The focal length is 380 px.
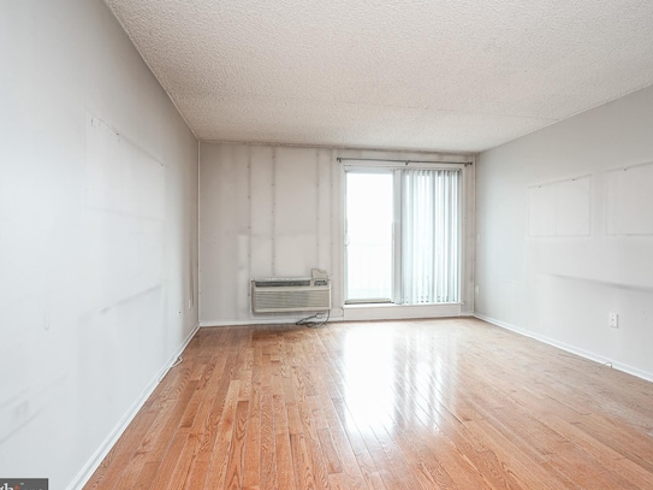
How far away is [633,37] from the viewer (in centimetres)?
222

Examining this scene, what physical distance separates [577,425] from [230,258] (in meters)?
4.08

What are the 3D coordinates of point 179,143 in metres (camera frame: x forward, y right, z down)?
(3.85, -1.45, -1.00)

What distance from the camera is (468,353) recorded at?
3.66 metres

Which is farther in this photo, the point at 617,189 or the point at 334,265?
the point at 334,265

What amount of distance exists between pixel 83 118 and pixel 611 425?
3298 millimetres

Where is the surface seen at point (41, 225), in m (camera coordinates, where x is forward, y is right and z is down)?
(1.45, -1.04, -0.07)

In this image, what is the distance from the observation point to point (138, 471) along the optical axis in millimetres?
1855

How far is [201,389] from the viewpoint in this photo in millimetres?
2852

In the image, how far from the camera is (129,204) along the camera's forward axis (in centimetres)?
236

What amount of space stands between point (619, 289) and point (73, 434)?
399 cm

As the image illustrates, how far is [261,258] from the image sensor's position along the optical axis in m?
5.08

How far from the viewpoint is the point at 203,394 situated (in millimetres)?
2759

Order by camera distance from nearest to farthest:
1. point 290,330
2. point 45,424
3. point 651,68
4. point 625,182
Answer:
point 45,424
point 651,68
point 625,182
point 290,330

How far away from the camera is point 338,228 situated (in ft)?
17.1

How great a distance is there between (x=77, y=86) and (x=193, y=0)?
0.77 m

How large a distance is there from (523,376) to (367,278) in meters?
2.68

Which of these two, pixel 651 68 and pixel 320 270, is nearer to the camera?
pixel 651 68

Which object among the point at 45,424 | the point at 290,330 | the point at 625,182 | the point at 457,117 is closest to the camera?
the point at 45,424

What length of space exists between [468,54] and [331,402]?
2550 mm

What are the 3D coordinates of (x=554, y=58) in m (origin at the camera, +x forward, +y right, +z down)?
(2.52, 1.59, -1.29)

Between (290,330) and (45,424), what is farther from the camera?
(290,330)

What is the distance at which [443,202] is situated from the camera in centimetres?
536
